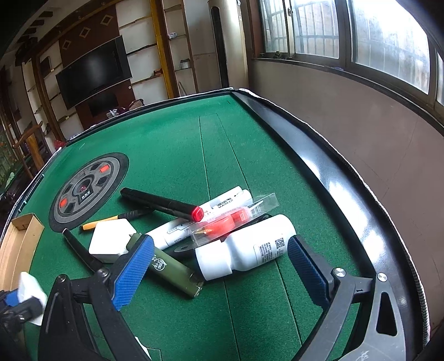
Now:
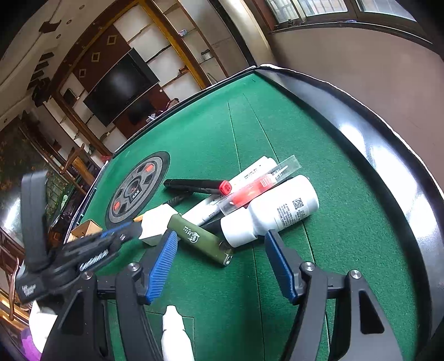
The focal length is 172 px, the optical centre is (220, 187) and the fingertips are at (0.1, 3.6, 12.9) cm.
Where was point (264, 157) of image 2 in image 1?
[238, 187]
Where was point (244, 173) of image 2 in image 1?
[217, 201]
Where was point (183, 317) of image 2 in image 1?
[148, 348]
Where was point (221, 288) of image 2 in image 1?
[189, 321]
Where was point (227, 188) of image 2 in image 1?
[200, 215]
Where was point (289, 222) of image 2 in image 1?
[268, 260]
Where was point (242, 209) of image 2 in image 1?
[219, 241]
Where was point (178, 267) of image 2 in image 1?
[137, 293]
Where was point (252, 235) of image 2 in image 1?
[229, 269]
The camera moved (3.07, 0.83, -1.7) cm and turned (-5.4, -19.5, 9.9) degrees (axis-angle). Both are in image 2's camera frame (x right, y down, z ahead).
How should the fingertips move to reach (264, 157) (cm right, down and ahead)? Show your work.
Same point in image 1: (238, 187)
Lens distortion: small
With the camera's turn undone = (238, 187) rotated by (5.4, 19.5, -9.9) degrees = (300, 161)
Disparity in x = 300 - 264 = 36 px
Pixels from centre = 300 - 220 = 80 px
Depth = (focal length × move right - pixels from centre × move ahead) / disparity = (172 × 3.07 - 80 × (-1.7)) / 36 = (528.04 - (-136)) / 36 = 664.04 / 36 = 18.4 cm
Right of the camera = (x - centre x) × depth / focal length = (264 - 220) × 18.4 / 172 = 4.7 cm
Down from the camera = (y - centre y) × depth / focal length = (157 - 187) × 18.4 / 172 = -3.2 cm
Offset = (right, down, depth) - fingertips = (4.7, -3.2, 18.4) - (0.1, 3.6, 12.9) = (4.6, -6.8, 5.5) cm
Would the fingertips close on that exact spot? no
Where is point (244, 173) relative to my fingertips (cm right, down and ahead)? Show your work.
Same point in image 1: (217, 201)
Lens distortion: small
With the camera's turn undone = (217, 201) rotated by (5.4, 19.5, -9.9) degrees = (278, 180)
Disparity in x = 278 - 244 = 34 px
Pixels from centre = 278 - 220 = 58 px
Depth = (focal length × move right - pixels from centre × move ahead) / disparity = (172 × 3.07 - 58 × (-1.7)) / 34 = (528.04 - (-98.6)) / 34 = 626.64 / 34 = 18.4 cm
Right of the camera = (x - centre x) × depth / focal length = (244 - 220) × 18.4 / 172 = 2.6 cm
Down from the camera = (y - centre y) × depth / focal length = (173 - 187) × 18.4 / 172 = -1.5 cm
Offset = (right, down, depth) - fingertips = (2.6, -1.5, 18.4) - (0.1, 3.6, 12.9) = (2.5, -5.1, 5.5) cm
Would the fingertips close on that exact spot? no
